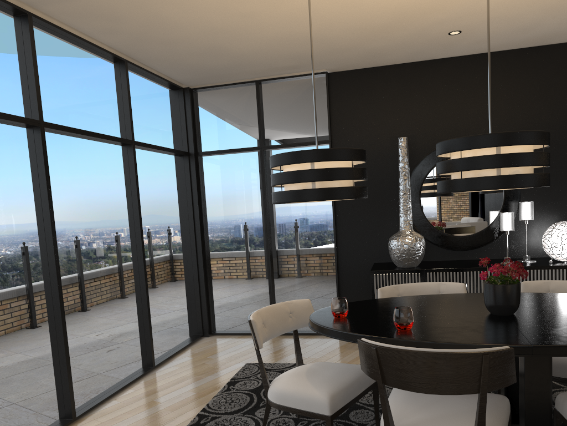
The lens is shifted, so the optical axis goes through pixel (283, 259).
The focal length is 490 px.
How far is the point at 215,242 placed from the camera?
18.0 feet

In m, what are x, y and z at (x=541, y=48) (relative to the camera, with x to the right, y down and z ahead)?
(2.38, -1.95, 4.52)

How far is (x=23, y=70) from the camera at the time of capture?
3.13 m

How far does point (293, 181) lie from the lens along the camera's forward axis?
2518 mm

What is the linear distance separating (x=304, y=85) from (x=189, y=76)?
116 centimetres

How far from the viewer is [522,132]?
2.24 m

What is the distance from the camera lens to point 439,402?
7.51ft

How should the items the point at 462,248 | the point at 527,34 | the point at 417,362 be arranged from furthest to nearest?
the point at 462,248, the point at 527,34, the point at 417,362

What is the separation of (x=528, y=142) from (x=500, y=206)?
268cm

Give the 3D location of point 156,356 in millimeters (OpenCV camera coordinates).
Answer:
(-1199, 914, 4612)

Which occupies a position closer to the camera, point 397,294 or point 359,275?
point 397,294

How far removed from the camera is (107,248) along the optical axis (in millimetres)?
3929

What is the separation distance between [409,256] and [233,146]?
223 cm

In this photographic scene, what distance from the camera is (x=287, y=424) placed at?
312 centimetres

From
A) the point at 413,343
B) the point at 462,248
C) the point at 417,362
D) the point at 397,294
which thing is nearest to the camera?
the point at 417,362

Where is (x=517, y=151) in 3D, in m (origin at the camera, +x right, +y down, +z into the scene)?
(1.11, -0.51, 2.32)

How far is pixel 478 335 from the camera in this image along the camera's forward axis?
7.24 ft

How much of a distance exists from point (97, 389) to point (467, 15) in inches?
156

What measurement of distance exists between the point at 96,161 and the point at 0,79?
0.96 meters

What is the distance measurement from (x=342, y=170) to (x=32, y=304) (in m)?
2.15

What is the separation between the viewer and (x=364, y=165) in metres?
5.02

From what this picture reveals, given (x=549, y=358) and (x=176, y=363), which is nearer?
(x=549, y=358)

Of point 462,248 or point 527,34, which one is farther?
point 462,248
